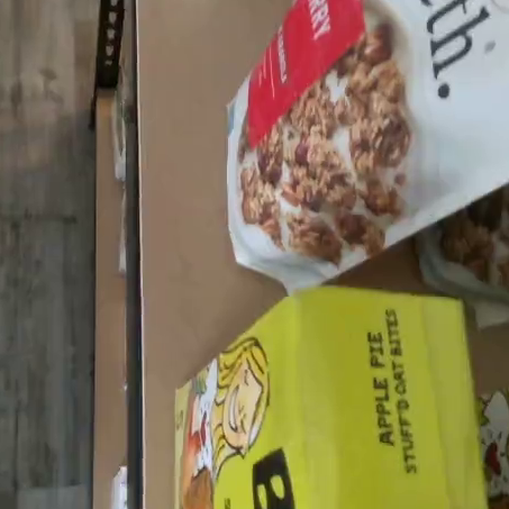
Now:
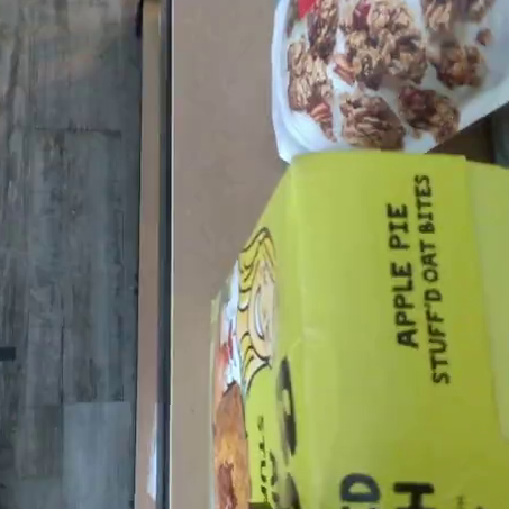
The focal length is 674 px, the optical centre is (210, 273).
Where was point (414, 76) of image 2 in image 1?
[346, 205]
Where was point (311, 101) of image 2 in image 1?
[263, 216]
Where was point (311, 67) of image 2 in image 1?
[262, 190]
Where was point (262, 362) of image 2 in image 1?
[233, 451]
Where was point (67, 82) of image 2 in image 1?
[24, 171]
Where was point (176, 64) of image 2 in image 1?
[144, 181]
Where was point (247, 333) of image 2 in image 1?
[221, 424]
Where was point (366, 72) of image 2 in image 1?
[308, 199]
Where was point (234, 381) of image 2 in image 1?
[205, 467]
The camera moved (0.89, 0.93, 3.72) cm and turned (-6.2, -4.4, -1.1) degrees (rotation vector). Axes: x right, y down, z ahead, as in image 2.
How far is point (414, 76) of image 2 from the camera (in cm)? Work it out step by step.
In image 1: (346, 205)
Lens distortion: small
Corrected for the turn = (346, 205) rotated by (6.2, 4.4, 1.1) degrees = (406, 131)
Parallax in y = 131 − 76 = 55 px
Pixels from centre = 131 − 273 = -142 px
Depth = (focal length × move down − pixels from centre × move ahead) ÷ parallax = (674 × 0.93 − (-142) × 3.72) ÷ 55 = (626.82 − (-528.24)) ÷ 55 = 1155.06 ÷ 55 = 21.0 cm
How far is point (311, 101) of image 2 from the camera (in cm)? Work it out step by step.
In image 1: (263, 216)
Lens distortion: small
Corrected for the turn = (263, 216) rotated by (6.2, 4.4, 1.1) degrees = (319, 142)
Parallax in y = 142 − 101 = 41 px
Pixels from centre = 142 − 273 = -131 px
Depth = (focal length × move down − pixels from centre × move ahead) ÷ parallax = (674 × 0.93 − (-131) × 3.72) ÷ 41 = (626.82 − (-487.32)) ÷ 41 = 1114.14 ÷ 41 = 27.2 cm
